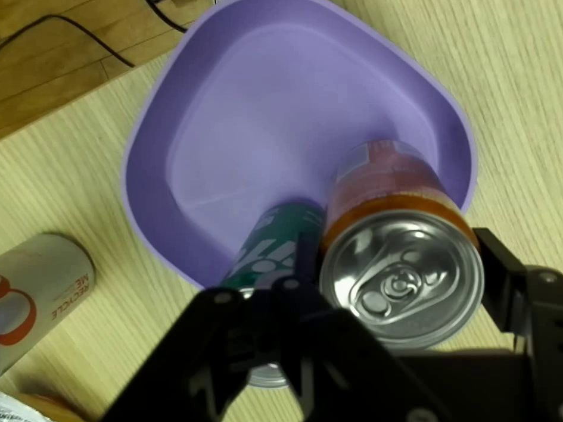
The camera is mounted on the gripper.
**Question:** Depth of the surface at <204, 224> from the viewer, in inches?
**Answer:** 11.6 in

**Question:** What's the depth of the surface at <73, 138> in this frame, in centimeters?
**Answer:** 29.4 cm

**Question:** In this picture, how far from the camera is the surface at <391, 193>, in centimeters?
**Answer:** 14.4 cm

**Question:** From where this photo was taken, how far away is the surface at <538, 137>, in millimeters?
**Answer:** 248 mm

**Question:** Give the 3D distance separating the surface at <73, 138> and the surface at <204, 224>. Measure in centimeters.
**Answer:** 10.0 cm

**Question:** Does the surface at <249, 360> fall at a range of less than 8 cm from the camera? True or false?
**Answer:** false

